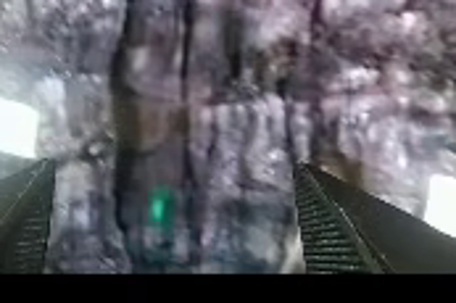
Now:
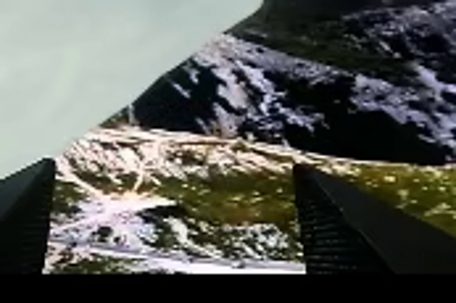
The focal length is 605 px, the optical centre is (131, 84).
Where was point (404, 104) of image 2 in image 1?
out of view
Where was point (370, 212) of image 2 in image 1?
on the gripper
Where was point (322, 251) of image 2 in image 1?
on the gripper
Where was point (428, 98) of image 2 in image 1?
out of view
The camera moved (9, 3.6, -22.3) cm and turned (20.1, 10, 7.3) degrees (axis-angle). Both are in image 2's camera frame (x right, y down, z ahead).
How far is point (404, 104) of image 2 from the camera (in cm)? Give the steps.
In image 1: out of view, so can't triangulate
Estimated depth: about 40.3 cm
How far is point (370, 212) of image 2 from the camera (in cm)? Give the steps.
In image 1: it moves with the camera, so can't triangulate
Estimated depth: about 13.0 cm
